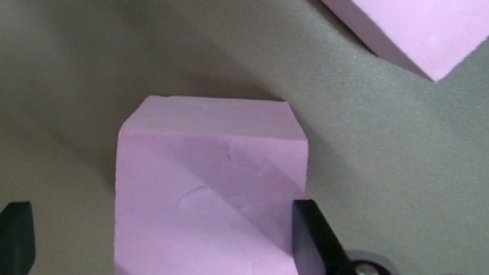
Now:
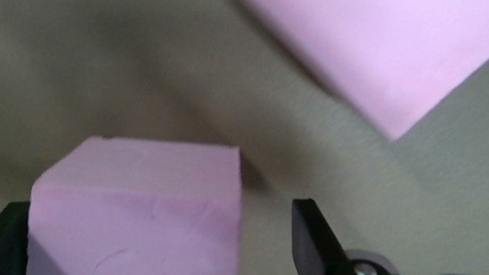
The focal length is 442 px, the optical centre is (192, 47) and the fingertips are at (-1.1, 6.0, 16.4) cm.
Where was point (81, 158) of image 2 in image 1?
[150, 111]
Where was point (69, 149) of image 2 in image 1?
[136, 105]
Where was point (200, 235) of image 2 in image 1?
[272, 171]
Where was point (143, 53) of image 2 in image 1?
[192, 19]
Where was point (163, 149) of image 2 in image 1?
[216, 105]
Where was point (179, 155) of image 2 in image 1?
[232, 108]
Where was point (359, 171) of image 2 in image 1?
[397, 119]
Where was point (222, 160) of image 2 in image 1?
[277, 111]
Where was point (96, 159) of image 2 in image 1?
[164, 112]
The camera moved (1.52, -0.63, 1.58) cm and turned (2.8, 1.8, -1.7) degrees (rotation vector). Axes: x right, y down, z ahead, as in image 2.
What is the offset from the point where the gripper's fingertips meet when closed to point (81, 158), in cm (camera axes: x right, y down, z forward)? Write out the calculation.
Match in image 1: (150, 111)
Lens distortion: small
With the camera's turn undone = (150, 111) rotated by (-2.8, -1.8, 1.7) degrees = (133, 132)
Parallax in x = 133 - 81 = 52 px
Pixels from centre = 133 - 192 = -59 px
Depth = (focal length * move right - pixels from centre * move ahead) / parallax = (442 * 1.52 - (-59) * 1.58) / 52 = (671.84 - (-93.22)) / 52 = 765.06 / 52 = 14.7 cm
Right of the camera = (x - centre x) * depth / focal length = (81 - 192) * 14.7 / 442 = -3.7 cm
Down from the camera = (y - centre y) * depth / focal length = (158 - 47) * 14.7 / 442 = 3.7 cm
From the fingertips = (right, down, depth) - fingertips = (-3.7, 3.7, 14.7) - (-1.1, 6.0, 16.4) = (-2.6, -2.3, -1.7) cm
Between the fingers? no
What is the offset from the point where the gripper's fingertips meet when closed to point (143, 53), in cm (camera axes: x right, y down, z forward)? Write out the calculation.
Match in image 1: (192, 19)
Lens distortion: small
With the camera's turn undone = (192, 19) rotated by (-2.8, -1.8, 1.7) degrees = (179, 40)
Parallax in x = 179 - 143 = 36 px
Pixels from centre = 179 - 192 = -13 px
Depth = (focal length * move right - pixels from centre * move ahead) / parallax = (442 * 1.52 - (-13) * 1.58) / 36 = (671.84 - (-20.54)) / 36 = 692.38 / 36 = 19.2 cm
Right of the camera = (x - centre x) * depth / focal length = (143 - 192) * 19.2 / 442 = -2.1 cm
Down from the camera = (y - centre y) * depth / focal length = (53 - 47) * 19.2 / 442 = 0.3 cm
From the fingertips = (right, down, depth) - fingertips = (-2.1, 0.3, 19.2) - (-1.1, 6.0, 16.4) = (-1.0, -5.7, 2.8) cm
Between the fingers? no
